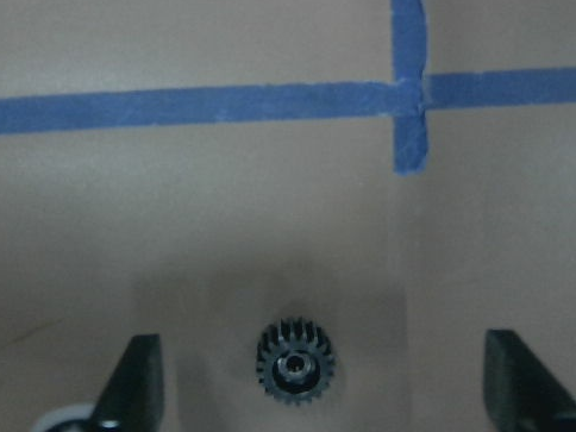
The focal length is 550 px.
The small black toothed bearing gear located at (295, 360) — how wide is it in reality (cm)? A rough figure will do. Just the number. 2
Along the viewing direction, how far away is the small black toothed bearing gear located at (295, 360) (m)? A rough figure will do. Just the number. 0.16
